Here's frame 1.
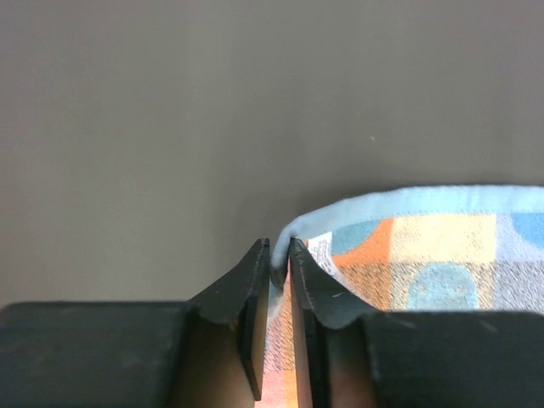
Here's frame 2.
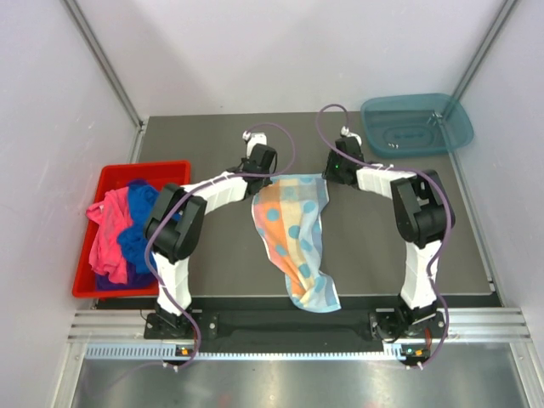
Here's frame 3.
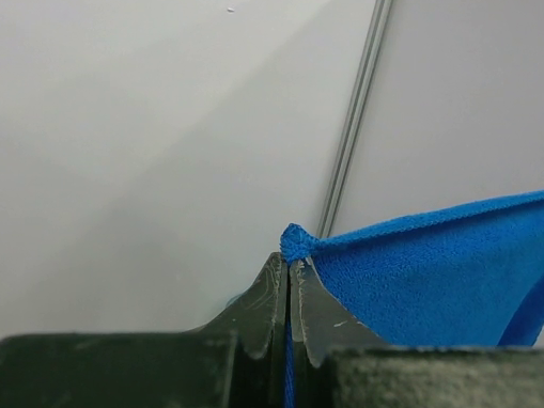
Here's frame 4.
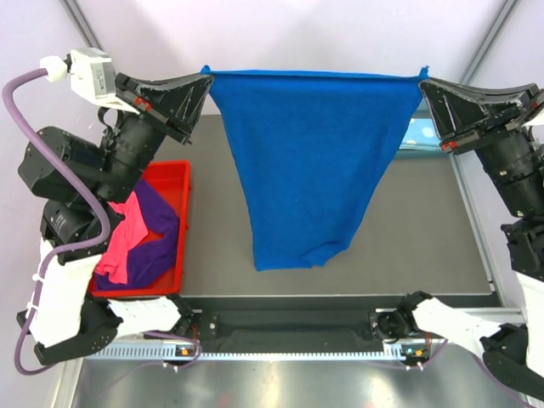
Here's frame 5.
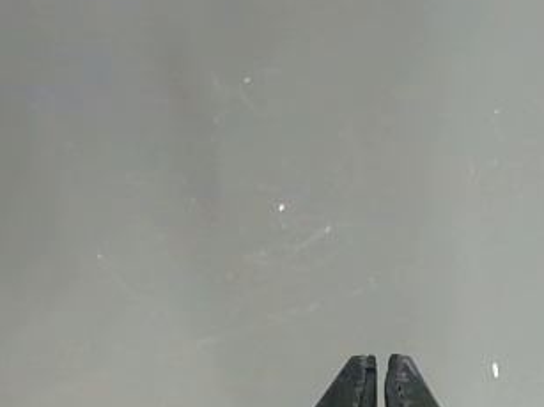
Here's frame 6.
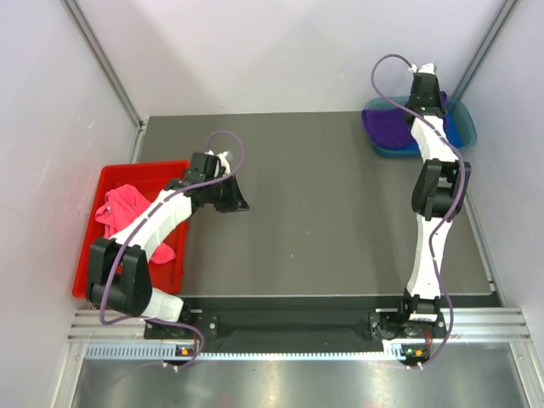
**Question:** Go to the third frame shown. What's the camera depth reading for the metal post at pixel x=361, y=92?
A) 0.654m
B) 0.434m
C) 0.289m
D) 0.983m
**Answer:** D

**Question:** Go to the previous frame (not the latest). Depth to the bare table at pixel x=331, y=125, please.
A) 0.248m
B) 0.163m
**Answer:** A

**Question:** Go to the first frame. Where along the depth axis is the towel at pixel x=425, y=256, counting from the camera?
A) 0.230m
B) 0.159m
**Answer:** B

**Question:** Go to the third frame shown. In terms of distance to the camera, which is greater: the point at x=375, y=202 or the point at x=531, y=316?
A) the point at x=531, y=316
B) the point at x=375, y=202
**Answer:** B

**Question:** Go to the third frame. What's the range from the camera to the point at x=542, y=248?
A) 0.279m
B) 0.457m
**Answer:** A

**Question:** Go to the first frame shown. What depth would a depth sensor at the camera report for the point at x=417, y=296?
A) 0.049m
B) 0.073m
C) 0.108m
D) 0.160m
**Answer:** D

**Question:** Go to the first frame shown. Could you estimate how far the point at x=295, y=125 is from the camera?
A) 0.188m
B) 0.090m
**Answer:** A

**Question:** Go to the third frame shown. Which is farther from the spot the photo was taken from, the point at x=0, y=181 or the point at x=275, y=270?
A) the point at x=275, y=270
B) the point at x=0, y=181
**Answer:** B

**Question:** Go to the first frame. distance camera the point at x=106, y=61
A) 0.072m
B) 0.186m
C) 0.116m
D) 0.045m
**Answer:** B

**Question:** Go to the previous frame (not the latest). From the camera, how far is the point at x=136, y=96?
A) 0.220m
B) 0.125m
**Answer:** A

